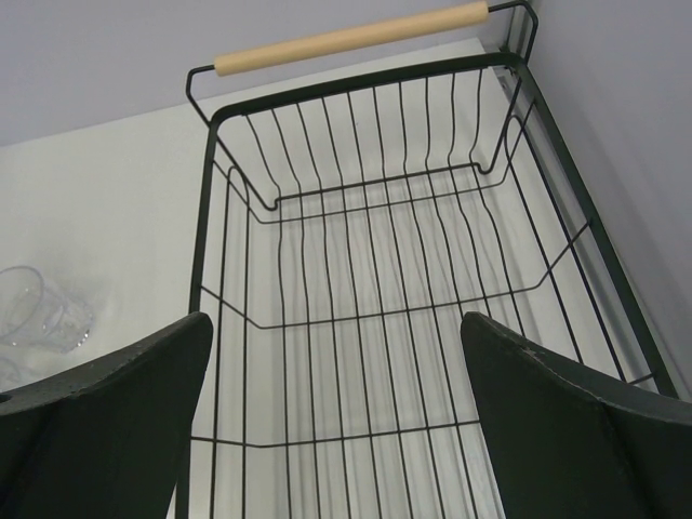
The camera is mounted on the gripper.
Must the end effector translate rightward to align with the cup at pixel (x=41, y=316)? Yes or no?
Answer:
no
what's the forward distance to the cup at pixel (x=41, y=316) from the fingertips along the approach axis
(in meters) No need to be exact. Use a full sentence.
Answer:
Along the tool axis, the cup at pixel (x=41, y=316) sits beyond the tool tip by 0.17m.
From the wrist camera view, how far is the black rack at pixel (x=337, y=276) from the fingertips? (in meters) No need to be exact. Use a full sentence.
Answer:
The distance separating the black rack at pixel (x=337, y=276) from the fingertips is 0.34m.
